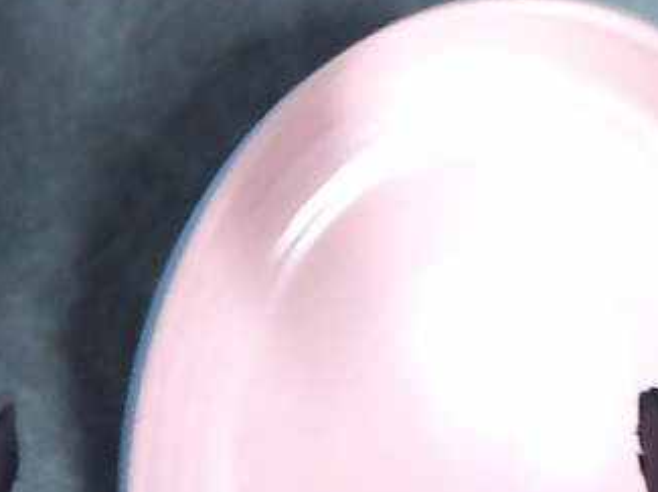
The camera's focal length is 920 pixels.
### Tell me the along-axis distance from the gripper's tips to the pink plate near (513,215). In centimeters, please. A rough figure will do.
11 centimeters.

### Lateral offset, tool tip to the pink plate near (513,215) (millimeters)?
46 millimeters to the right.

